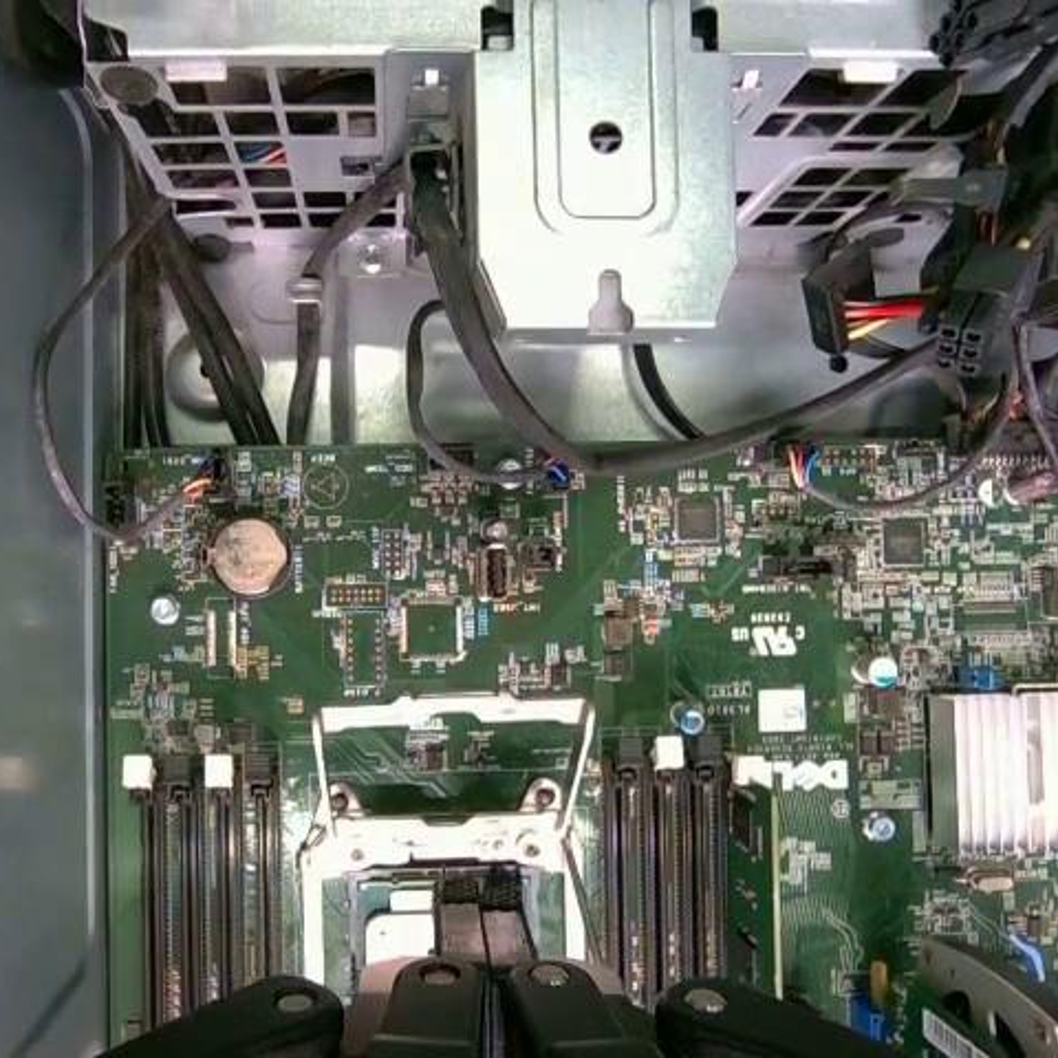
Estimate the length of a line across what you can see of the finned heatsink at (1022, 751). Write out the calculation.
Real size ~ 4.2 cm
Opposite edges: (1022, 695), (1022, 854)
Apparent size = 854 - 695 = 159 px
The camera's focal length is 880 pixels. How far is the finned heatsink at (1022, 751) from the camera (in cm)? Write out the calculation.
Depth = focal length * real size / apparent size = 880 * 4.2 / 159 = 23.2 cm
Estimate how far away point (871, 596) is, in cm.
24.1
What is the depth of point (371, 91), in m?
0.177
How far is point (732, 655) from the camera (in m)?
0.240
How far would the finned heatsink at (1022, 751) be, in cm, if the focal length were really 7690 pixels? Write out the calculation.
Depth = focal length * real size / apparent size = 7690 * 4.2 / 159 = 203.1 cm
